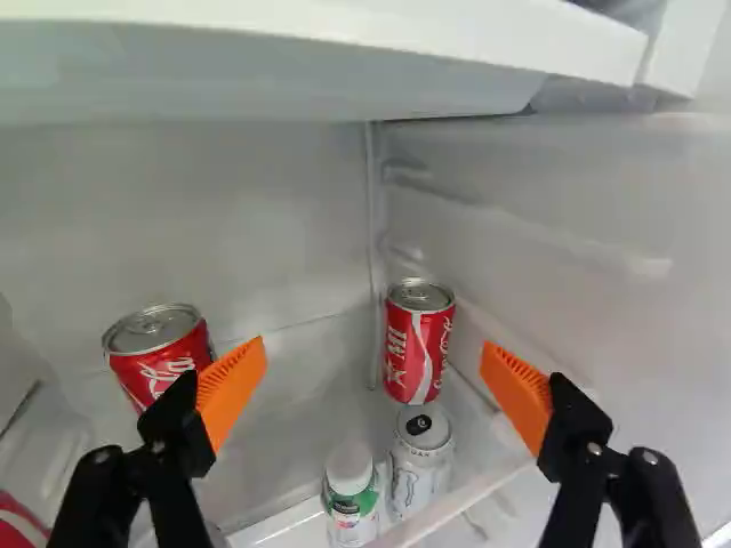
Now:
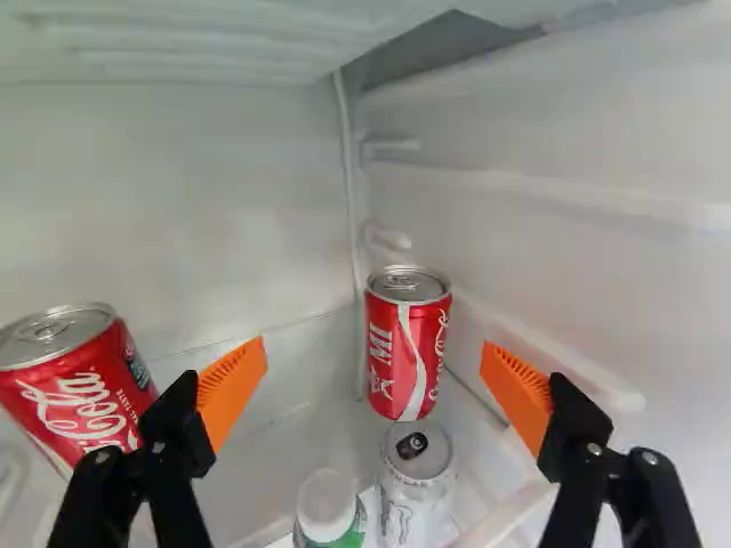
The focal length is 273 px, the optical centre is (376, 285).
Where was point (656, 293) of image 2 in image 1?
[604, 316]
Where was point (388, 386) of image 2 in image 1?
[401, 376]
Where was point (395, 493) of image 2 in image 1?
[404, 461]
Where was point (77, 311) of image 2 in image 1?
[167, 310]
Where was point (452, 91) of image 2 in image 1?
[462, 140]
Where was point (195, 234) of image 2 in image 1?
[241, 243]
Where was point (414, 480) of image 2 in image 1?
[419, 450]
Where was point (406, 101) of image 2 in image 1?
[423, 138]
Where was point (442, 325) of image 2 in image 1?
[446, 329]
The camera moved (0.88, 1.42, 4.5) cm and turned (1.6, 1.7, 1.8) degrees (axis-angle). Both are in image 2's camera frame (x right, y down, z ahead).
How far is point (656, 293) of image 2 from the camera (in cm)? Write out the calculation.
Same point in image 1: (604, 316)
Lens distortion: small
With the camera's turn undone = (604, 316) rotated by (-1.6, -1.7, -1.8) degrees = (592, 316)
Shift in x = 592 - 656 = -64 px
Pixels from centre = 592 - 376 = 216 px
Depth = (focal length * move right - pixels from centre * move ahead) / shift = (273 * 0.88 - 216 * 4.5) / (-64) = (240.24 - 972) / (-64) = -731.76 / (-64) = 11.4 cm
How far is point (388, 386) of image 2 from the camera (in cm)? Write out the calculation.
Same point in image 1: (401, 376)
Lens distortion: small
With the camera's turn undone = (401, 376) rotated by (-1.6, -1.7, -1.8) degrees = (396, 384)
Shift in x = 396 - 388 = 8 px, too small to triangulate
Depth by eye ≈ 18.6 cm
